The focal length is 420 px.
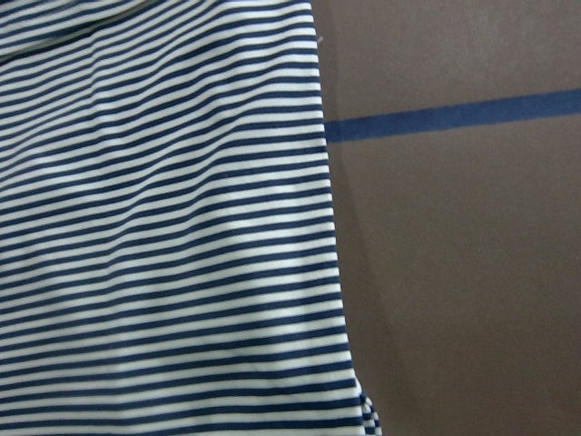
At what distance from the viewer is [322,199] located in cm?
18.0

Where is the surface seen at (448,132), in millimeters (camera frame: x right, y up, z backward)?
(66, 35, -176)

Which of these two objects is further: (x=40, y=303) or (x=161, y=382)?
(x=40, y=303)

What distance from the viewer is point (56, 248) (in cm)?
21.7

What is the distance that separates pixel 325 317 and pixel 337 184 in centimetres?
5.7

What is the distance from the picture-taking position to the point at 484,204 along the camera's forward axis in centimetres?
16.9

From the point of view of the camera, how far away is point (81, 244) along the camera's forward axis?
215mm

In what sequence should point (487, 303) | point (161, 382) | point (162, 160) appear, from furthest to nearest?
point (162, 160) → point (161, 382) → point (487, 303)

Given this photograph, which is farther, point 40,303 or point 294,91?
point 40,303

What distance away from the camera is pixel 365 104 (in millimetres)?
186

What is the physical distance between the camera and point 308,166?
183 millimetres

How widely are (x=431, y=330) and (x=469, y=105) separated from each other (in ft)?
0.307

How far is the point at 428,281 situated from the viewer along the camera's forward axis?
0.557 feet

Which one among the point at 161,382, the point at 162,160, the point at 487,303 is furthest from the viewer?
the point at 162,160

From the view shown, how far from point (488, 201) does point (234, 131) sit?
0.112 metres

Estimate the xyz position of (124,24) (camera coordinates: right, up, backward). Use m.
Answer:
(-0.089, 0.103, -0.225)

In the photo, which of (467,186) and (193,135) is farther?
(193,135)

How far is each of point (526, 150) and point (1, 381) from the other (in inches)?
10.44

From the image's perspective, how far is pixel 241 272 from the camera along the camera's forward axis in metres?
0.179

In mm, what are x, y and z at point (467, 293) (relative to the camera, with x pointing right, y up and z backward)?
(70, -30, -166)

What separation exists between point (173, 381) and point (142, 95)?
0.141 meters

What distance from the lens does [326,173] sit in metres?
0.181

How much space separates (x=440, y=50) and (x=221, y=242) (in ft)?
0.415
